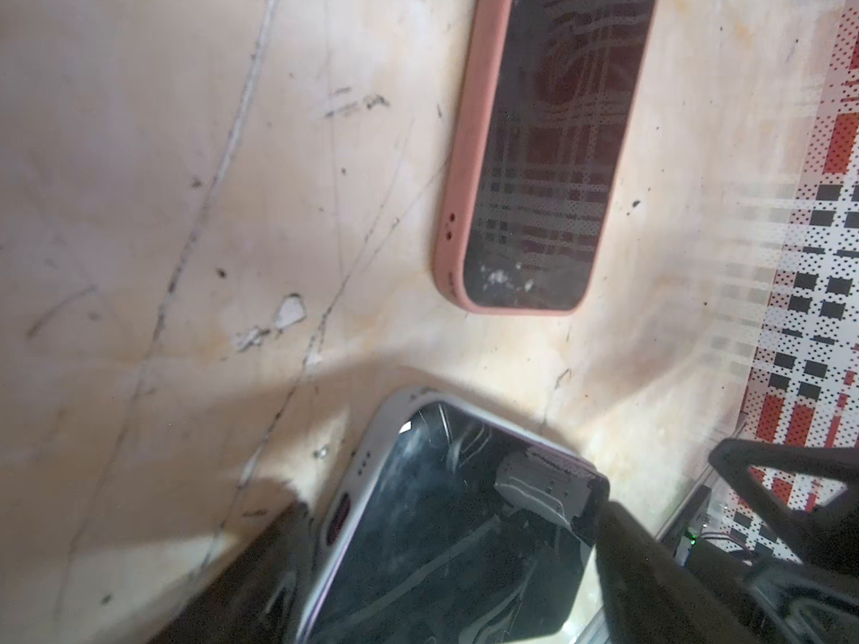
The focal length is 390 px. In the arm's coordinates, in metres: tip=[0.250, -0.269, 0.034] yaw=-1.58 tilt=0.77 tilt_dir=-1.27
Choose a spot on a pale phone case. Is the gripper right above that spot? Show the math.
Pale phone case: at (357, 483)
Spot straight below the gripper: (412, 496)
Error right in the picture ≈ -0.013 m
Error up in the picture ≈ 0.008 m
Picture right, in the arm's axes = (cos(yaw), sin(yaw)) = (cos(-1.58), sin(-1.58)) = (-0.009, -1.000)
Picture up, in the arm's axes = (-sin(yaw), cos(yaw)) = (1.000, -0.009)
Move = error right × picture right + error up × picture up = -0.013 × (-0.009, -1.000) + 0.008 × (1.000, -0.009) = (0.008, 0.013) m
Goal = tip + move = (0.250, -0.269) + (0.008, 0.013) = (0.258, -0.256) m
Length of the move = √(0.008² + 0.013²) = 0.015 m
Lined up (within 0.02 m)? 0.015 < 0.02, so yes
